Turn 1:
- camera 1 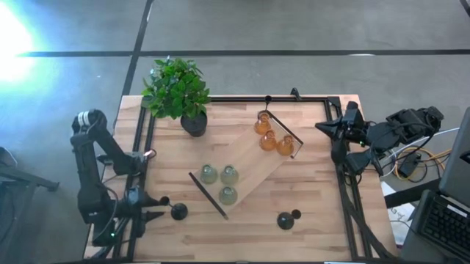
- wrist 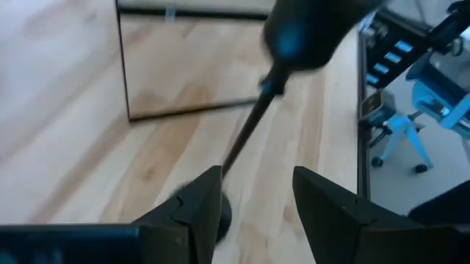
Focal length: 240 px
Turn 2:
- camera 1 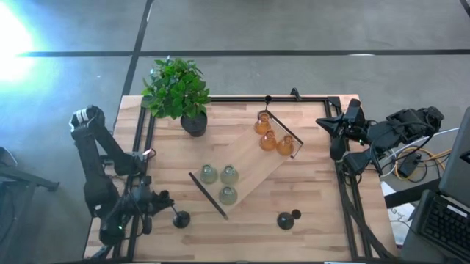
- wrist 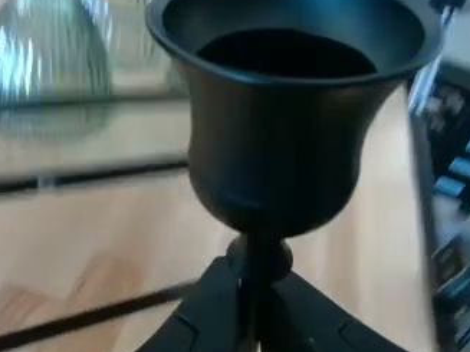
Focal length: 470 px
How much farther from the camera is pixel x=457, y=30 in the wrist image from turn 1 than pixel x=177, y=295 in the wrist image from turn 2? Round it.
28 cm

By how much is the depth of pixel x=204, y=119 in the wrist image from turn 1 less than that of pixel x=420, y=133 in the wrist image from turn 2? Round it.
32 cm

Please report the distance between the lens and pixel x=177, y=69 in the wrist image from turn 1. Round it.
Around 35 cm

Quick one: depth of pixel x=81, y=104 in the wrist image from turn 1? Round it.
Around 27 cm

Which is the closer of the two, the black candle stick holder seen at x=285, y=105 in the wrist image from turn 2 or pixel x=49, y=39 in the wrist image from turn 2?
The black candle stick holder seen at x=285, y=105 in the wrist image from turn 2

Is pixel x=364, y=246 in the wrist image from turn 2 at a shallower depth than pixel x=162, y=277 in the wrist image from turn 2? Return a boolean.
False

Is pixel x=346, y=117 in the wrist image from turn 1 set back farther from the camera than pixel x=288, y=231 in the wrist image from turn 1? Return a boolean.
True

